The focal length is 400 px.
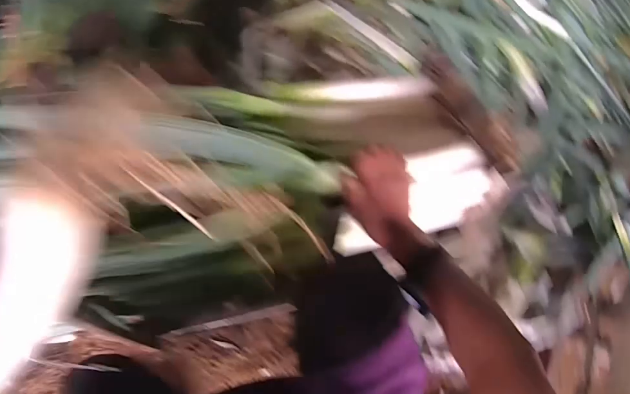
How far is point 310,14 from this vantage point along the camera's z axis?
36.70 inches

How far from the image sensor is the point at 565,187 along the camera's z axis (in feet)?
2.966

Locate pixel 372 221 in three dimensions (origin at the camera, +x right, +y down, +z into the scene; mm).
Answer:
(70, 30, 480)

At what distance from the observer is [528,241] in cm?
84.5

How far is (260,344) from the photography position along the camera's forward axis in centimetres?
75.8

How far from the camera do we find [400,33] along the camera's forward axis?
0.901 meters

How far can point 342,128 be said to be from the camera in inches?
23.30

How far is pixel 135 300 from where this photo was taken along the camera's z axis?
46.5cm

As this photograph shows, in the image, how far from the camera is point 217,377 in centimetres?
70.3

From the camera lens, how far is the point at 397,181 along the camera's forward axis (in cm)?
49.6

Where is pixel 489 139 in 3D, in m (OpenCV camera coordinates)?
(0.264, -0.083, 0.548)
